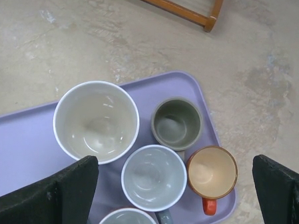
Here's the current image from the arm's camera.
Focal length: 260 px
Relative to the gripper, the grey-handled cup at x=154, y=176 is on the left.
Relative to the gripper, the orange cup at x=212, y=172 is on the right.
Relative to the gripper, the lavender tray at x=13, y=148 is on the left.
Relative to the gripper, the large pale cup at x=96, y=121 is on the left.
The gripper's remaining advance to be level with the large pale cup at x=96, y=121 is 5.8 inches.
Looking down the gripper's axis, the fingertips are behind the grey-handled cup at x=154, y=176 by 3.6 inches.
